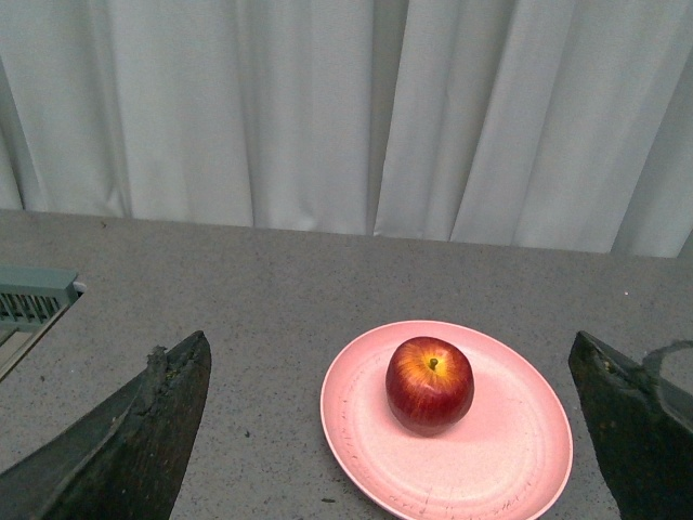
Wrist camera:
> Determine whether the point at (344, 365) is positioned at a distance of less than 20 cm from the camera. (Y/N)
N
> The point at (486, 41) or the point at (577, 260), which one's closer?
the point at (486, 41)
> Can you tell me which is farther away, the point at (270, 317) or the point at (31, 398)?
the point at (270, 317)
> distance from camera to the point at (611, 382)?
8.5 cm
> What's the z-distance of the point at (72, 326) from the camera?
50.3 cm
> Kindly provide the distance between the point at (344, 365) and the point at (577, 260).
46.8 cm
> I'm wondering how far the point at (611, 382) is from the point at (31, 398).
49.8 cm
